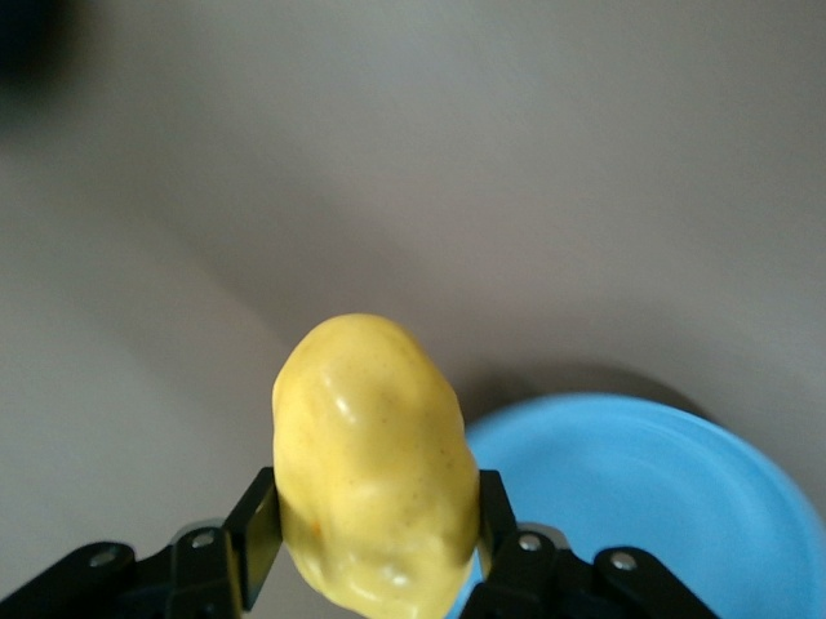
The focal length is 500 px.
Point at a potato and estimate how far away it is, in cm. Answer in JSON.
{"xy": [377, 473], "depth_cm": 11.9}
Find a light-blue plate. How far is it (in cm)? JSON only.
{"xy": [609, 470], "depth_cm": 25.5}
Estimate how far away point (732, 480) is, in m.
0.24
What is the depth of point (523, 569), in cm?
10.3
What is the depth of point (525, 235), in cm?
25.3
